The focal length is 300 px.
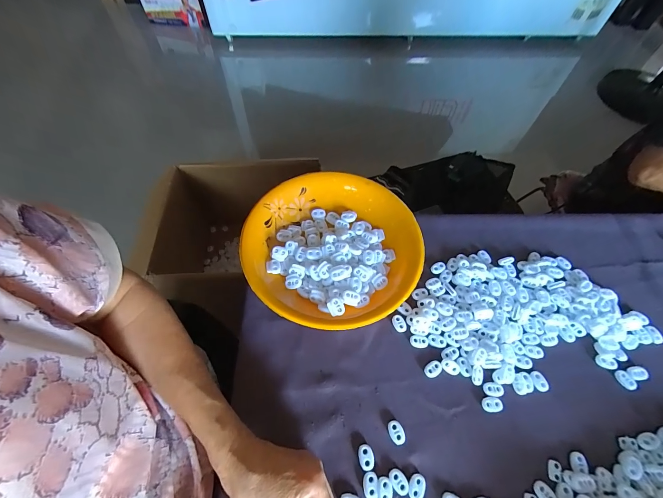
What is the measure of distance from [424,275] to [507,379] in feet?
0.51

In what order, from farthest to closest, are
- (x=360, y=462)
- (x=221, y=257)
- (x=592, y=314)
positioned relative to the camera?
(x=221, y=257), (x=592, y=314), (x=360, y=462)

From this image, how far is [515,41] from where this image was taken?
2.05 m

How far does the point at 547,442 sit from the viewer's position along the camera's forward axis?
326 mm

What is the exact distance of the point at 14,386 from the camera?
0.17 m

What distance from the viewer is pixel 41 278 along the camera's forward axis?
0.684 feet

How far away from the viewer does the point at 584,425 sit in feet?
1.10

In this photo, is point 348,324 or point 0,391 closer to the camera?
point 0,391

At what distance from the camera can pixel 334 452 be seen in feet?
1.03

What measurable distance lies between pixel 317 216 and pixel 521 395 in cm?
34.9

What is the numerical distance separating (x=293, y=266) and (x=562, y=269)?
0.39m

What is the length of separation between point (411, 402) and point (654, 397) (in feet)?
0.96

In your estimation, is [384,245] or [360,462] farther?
[384,245]

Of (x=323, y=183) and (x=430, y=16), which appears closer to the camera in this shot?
(x=323, y=183)

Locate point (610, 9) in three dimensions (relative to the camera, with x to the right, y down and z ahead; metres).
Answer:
(1.715, -1.473, 1.815)

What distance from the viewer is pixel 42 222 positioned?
0.754 feet

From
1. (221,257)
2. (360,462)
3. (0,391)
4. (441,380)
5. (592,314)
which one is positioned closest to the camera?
(0,391)

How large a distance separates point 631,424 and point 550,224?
279 millimetres

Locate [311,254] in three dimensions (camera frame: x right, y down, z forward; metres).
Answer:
(-0.027, 0.007, 0.403)

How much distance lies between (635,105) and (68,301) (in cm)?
253.1

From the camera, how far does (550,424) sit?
0.33 meters

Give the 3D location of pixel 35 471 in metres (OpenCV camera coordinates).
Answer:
(-0.166, 0.125, 0.166)

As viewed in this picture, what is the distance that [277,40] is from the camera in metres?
2.01
